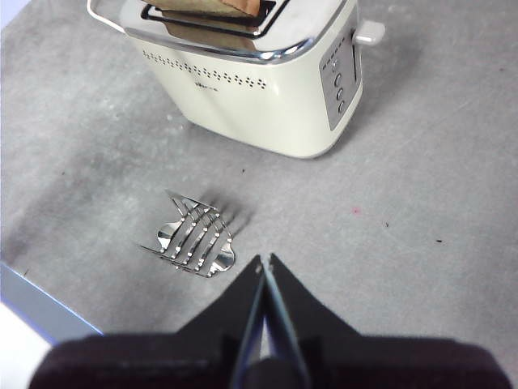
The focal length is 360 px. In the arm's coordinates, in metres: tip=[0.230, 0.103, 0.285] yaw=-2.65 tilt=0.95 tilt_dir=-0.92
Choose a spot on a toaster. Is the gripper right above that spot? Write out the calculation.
Toaster: at (270, 81)
Going straight down, the gripper lands at: (325, 374)
Gap right in the image: about -0.021 m
Gap up in the image: about 0.227 m
Image right, in the arm's axes = (cos(yaw), sin(yaw)) = (cos(-2.65), sin(-2.65)) = (-0.882, -0.472)
Image up, in the arm's axes = (-sin(yaw), cos(yaw)) = (0.472, -0.882)
Move = gap right * image right + gap up * image up = -0.021 * (-0.882, -0.472) + 0.227 * (0.472, -0.882) = (0.126, -0.190) m
New position = tip + move = (0.230, 0.103) + (0.126, -0.190) = (0.356, -0.087) m
Length of the move = sqrt(0.126^2 + (-0.190)^2) = 0.228 m
Lined up (within 0.02 m)? 0.228 >= 0.02, so no
